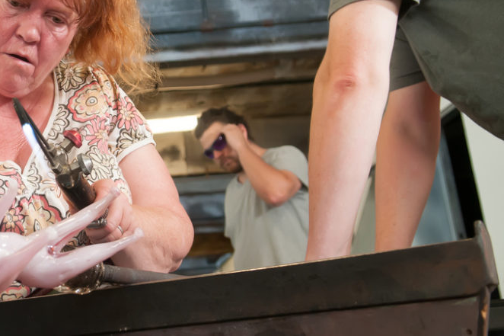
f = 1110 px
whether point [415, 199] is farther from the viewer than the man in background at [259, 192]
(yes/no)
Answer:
No
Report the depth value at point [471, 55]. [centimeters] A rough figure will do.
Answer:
179 cm.
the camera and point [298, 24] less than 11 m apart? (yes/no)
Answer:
Yes
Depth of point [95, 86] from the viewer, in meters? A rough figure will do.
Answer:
Estimated at 1.91 m.
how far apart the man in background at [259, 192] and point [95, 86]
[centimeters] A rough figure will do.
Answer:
Approximately 188 cm.
